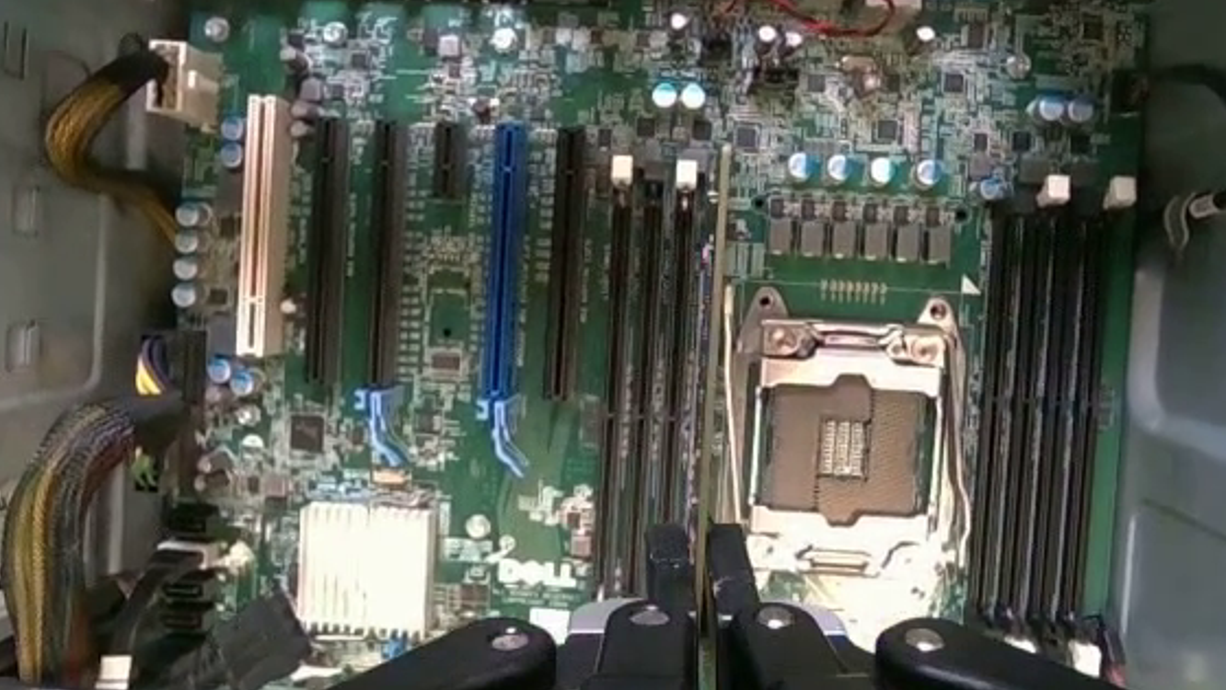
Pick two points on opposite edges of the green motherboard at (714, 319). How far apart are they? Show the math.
Actual size ≈ 30.8 cm
Endpoints: (208, 337), (1127, 305)
Apparent size = sqrt((1127 - 208)^2 + (337 - 305)^2) = 920 px
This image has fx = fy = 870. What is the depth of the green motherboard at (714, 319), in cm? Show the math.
Depth = focal length * actual size / apparent size = 870 * 30.8 / 920 = 29.1 cm
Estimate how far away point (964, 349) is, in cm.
28.2
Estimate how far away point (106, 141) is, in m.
0.27
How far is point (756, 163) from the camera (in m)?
0.28
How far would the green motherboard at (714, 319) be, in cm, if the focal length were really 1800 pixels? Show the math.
Depth = focal length * actual size / apparent size = 1800 * 30.8 / 920 = 60.3 cm
